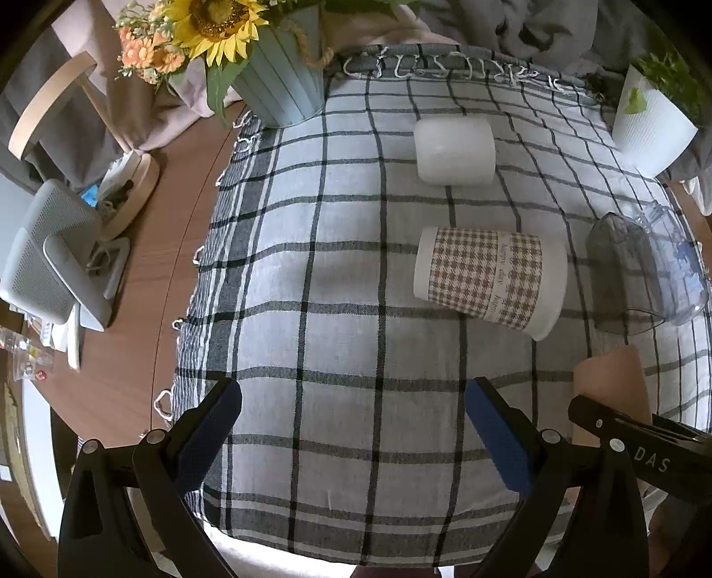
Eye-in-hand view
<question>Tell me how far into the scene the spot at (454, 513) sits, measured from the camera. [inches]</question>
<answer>5.7 inches</answer>
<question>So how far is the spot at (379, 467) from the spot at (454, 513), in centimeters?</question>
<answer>7.0 centimeters</answer>
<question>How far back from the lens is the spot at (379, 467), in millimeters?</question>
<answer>168 millimeters</answer>
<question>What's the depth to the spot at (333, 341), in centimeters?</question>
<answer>20.3 centimeters</answer>
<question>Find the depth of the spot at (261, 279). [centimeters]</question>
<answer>23.0 centimeters</answer>
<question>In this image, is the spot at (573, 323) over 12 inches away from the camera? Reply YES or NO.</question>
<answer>NO</answer>
